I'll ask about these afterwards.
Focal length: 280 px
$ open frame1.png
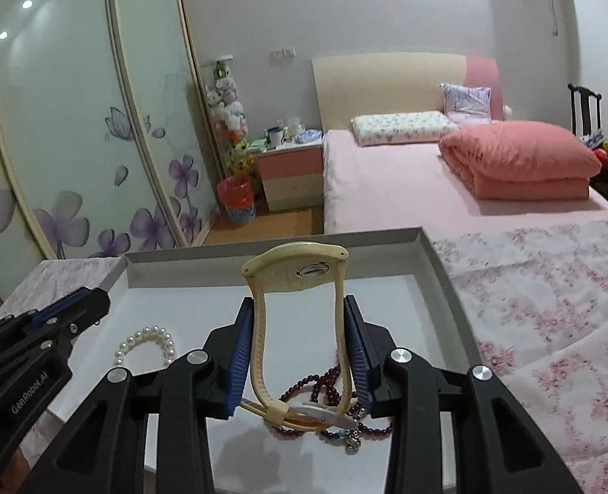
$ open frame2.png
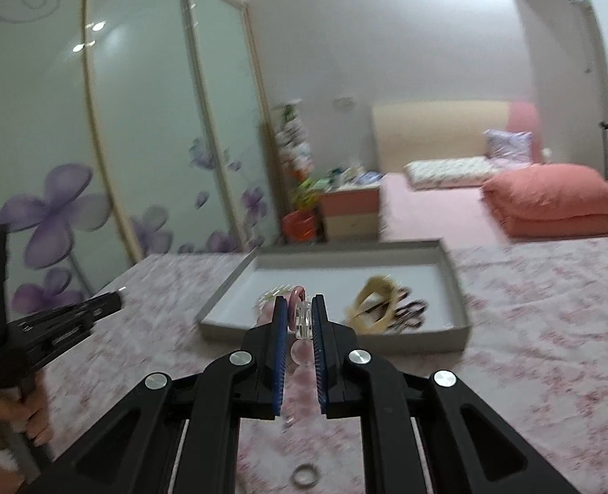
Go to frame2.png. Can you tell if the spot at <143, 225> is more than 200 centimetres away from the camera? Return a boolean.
false
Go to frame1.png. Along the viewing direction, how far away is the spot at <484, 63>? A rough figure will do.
142 centimetres
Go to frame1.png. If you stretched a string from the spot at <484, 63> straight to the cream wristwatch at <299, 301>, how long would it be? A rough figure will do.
232 centimetres
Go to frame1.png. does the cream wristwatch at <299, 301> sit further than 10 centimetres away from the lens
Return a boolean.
true
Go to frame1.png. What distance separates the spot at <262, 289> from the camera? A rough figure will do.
12 centimetres
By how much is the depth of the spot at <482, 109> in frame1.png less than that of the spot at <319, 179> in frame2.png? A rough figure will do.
81 centimetres
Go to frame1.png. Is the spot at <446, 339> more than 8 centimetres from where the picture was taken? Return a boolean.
true
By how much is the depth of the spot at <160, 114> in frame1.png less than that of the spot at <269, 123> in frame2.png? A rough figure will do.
84 centimetres
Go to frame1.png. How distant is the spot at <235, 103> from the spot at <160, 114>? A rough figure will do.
57 centimetres
